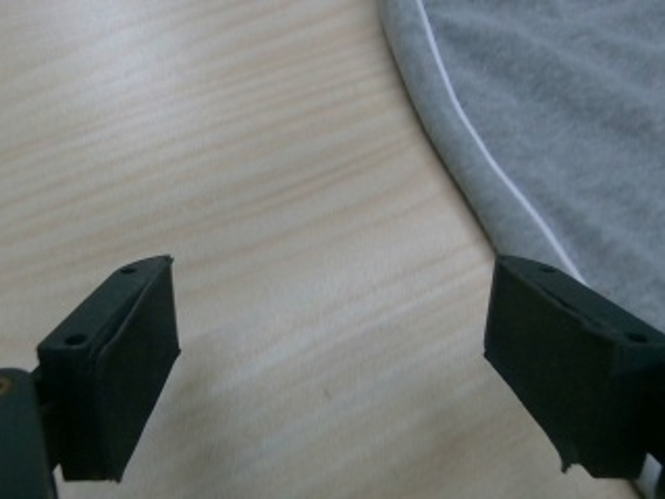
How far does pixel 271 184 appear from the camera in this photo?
14.8 centimetres

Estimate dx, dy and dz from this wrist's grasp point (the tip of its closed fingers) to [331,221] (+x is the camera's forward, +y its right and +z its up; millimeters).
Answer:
(30, -1, 16)

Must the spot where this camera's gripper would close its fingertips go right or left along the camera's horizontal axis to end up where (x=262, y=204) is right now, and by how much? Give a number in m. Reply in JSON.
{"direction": "left", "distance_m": 0.023}

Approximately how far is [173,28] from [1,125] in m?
0.075

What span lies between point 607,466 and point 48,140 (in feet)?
0.564

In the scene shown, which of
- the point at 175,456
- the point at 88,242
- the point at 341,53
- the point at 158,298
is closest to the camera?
the point at 158,298

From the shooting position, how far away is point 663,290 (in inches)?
5.70

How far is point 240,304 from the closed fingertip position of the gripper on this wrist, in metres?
0.031

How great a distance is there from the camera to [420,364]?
0.126 meters

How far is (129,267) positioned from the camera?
0.086 meters

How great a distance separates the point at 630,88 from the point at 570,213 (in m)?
0.074

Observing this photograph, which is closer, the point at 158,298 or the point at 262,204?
the point at 158,298

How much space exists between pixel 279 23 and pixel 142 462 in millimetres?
167

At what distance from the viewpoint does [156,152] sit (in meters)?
0.148

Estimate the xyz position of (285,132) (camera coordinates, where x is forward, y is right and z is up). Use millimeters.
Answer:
(158, -17, 41)

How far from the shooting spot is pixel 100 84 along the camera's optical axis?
160 mm

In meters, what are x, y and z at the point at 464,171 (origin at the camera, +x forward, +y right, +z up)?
(0.156, 0.044, 0.026)

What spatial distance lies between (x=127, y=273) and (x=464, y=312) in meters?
0.094

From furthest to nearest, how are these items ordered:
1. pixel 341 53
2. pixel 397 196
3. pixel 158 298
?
1. pixel 341 53
2. pixel 397 196
3. pixel 158 298

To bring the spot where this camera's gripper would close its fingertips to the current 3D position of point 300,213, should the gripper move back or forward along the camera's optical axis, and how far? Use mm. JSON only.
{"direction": "forward", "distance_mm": 30}

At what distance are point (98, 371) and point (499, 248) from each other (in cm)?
12.1

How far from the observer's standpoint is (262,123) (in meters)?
0.159

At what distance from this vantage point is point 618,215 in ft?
0.514

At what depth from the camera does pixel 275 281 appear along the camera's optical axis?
132 mm

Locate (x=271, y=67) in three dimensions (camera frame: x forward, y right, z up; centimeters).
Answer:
(17.3, -2.4, 7.0)

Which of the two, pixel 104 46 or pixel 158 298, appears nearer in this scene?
pixel 158 298
